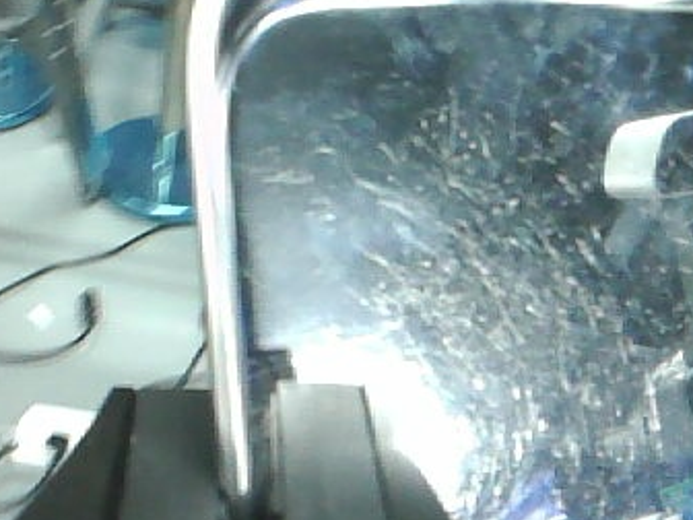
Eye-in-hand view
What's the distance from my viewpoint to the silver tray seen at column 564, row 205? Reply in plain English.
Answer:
The z-distance from the camera to the silver tray seen at column 564, row 205 is 19.0 centimetres.
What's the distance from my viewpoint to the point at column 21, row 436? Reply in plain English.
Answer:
The z-distance from the camera to the point at column 21, row 436 is 131.3 centimetres.
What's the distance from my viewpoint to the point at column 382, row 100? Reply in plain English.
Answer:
The z-distance from the camera to the point at column 382, row 100 is 18.0 centimetres.
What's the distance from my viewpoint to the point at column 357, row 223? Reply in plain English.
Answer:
The z-distance from the camera to the point at column 357, row 223 is 17.3 centimetres.
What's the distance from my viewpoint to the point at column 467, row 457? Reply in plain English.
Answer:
The z-distance from the camera to the point at column 467, row 457 is 17.2 centimetres.
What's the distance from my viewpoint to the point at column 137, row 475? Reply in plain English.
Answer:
The z-distance from the camera to the point at column 137, row 475 is 9.3 centimetres.
